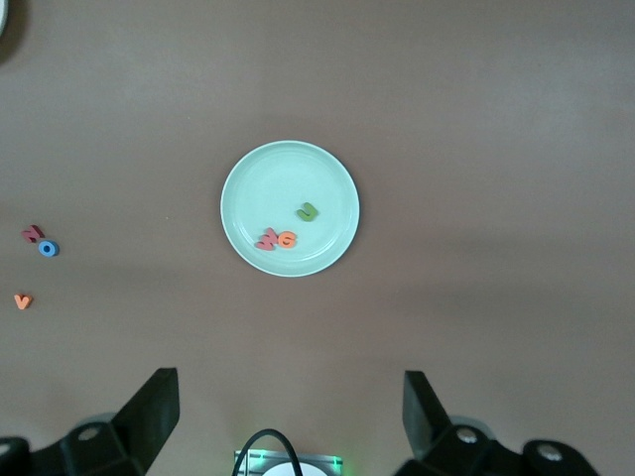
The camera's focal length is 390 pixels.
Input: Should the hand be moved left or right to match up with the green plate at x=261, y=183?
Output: Left.
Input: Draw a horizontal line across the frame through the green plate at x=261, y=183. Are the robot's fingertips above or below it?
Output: Below.
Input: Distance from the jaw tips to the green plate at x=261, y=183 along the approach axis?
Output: About 40.8 centimetres.
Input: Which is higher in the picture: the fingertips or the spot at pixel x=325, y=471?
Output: The fingertips.
